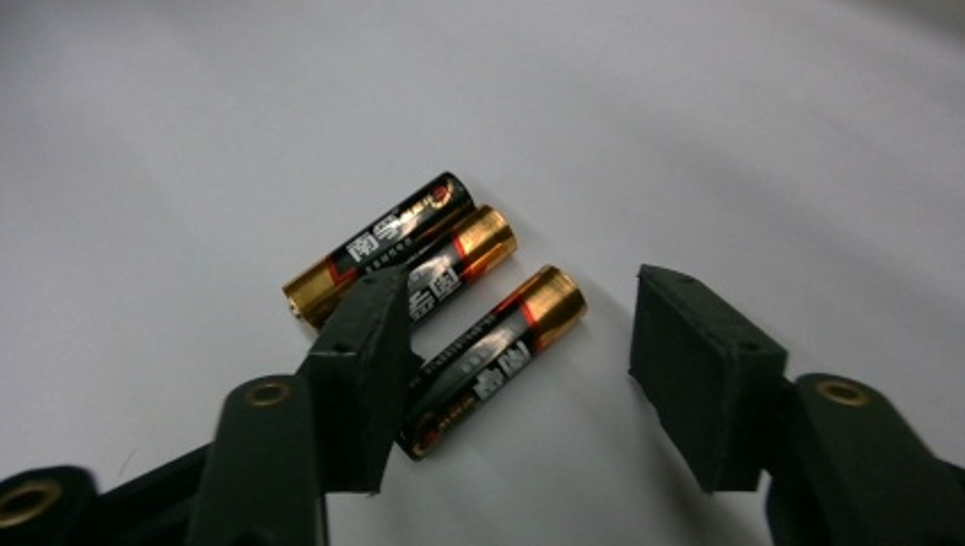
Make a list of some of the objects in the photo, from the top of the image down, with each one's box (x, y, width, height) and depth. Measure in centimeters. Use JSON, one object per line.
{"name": "black and gold battery", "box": [282, 173, 194, 155], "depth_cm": 11.7}
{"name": "black and gold battery", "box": [407, 205, 110, 118], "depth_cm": 11.4}
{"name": "black and gold battery", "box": [398, 266, 189, 194], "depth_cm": 10.8}

